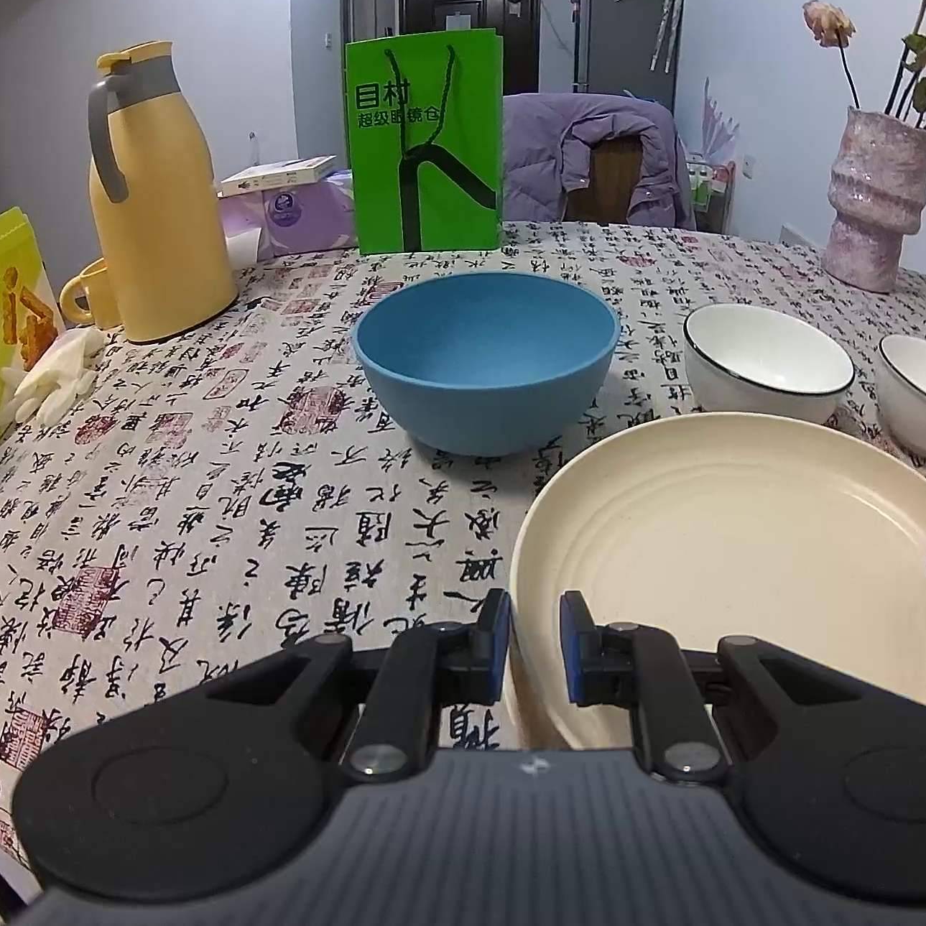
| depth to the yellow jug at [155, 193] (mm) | 366 |
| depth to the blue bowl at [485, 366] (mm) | 366 |
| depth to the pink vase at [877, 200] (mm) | 517 |
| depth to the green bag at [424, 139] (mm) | 526 |
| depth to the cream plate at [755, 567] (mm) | 206 |
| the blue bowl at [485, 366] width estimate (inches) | 5.0 |
